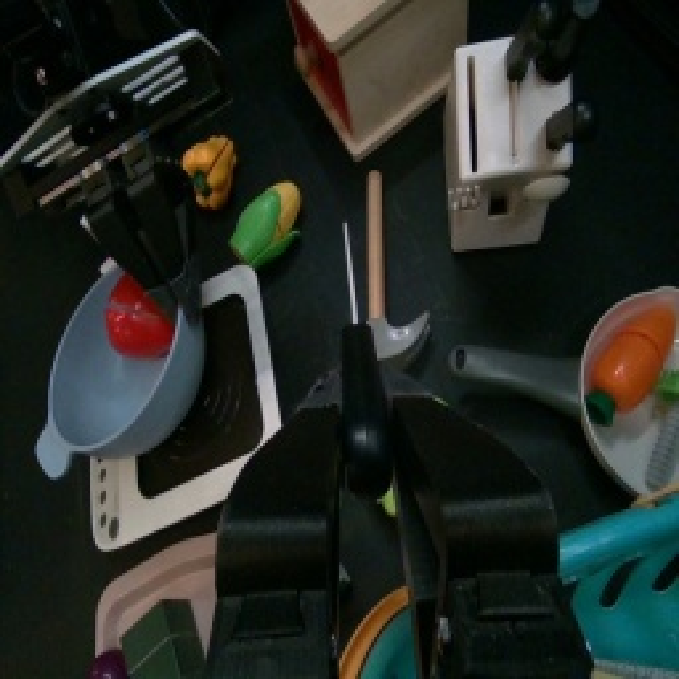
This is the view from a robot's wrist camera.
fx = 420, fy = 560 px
Roughly how far is the white knife block at (518, 120) from the spot at pixel (563, 102) in the actual scene, in cm?
2.6 centimeters
Give the depth of the spot at pixel (637, 454) relative to the camera. Give it in cm.
28.4 centimeters
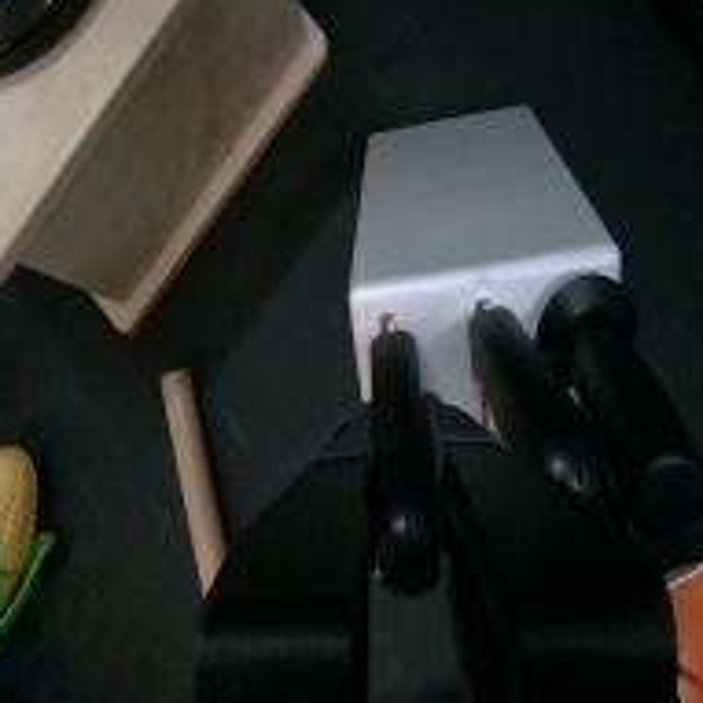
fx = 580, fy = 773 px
Roughly how far is the spot at pixel (20, 634) from the spot at pixel (498, 487) in the actual scene, in cm?
28.2 centimeters
Give the depth of the spot at pixel (642, 656) relative to the camera. Give it in cm.
7.1 centimeters
